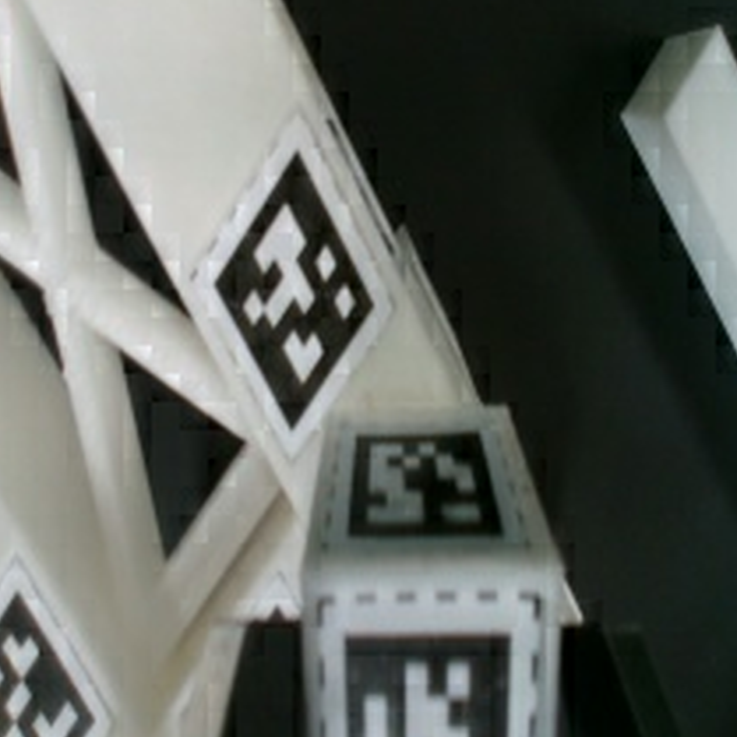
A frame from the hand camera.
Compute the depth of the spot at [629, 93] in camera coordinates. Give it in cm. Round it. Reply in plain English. The camera depth at the spot at [629, 93] is 19cm.
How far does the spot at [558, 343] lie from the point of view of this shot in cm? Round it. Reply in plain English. Measured from the camera, the spot at [558, 343] is 20cm away.
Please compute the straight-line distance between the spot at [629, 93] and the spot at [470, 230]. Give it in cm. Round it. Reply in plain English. The spot at [470, 230] lies at a distance from the spot at [629, 93] of about 6cm.
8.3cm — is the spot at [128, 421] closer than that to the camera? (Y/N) N
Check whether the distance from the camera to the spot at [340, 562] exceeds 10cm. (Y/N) N
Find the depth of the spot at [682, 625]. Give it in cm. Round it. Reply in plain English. In camera coordinates, the spot at [682, 625] has a depth of 21cm.
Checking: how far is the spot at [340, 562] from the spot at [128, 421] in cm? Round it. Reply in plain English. The 3D distance between the spot at [340, 562] and the spot at [128, 421] comes to 7cm.
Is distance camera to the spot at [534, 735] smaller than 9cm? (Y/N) Y
